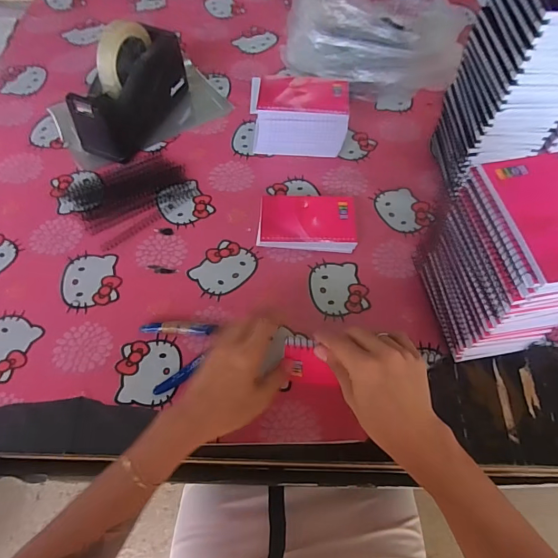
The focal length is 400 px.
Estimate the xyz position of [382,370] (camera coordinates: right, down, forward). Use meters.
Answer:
(0.088, 0.078, 0.328)

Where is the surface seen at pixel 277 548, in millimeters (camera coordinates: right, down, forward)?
(-2, 328, 460)

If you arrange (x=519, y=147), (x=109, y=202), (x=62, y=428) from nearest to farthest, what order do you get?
1. (x=62, y=428)
2. (x=519, y=147)
3. (x=109, y=202)

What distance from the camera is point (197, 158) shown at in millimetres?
649

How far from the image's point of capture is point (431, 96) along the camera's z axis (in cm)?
72.1

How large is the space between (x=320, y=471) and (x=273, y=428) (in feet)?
0.258

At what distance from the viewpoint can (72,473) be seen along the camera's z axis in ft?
1.394

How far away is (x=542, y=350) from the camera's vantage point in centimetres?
47.1

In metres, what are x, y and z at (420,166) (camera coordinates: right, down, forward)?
(0.225, -0.175, 0.640)

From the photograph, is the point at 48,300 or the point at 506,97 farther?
the point at 48,300

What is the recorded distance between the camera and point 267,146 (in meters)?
0.643

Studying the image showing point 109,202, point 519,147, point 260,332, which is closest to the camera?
point 260,332

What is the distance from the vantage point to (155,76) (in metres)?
0.652

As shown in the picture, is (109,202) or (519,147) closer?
(519,147)

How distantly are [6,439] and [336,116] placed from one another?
58.3 cm

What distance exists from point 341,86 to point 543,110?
0.906 feet

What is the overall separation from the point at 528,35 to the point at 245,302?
409 millimetres

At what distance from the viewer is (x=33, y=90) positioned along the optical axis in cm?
75.9

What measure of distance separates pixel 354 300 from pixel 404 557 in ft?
1.161

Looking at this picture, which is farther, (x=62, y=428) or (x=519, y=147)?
(x=519, y=147)

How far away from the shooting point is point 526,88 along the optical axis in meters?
0.442

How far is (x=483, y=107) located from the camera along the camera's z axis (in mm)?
491

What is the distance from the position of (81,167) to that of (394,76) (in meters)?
0.520
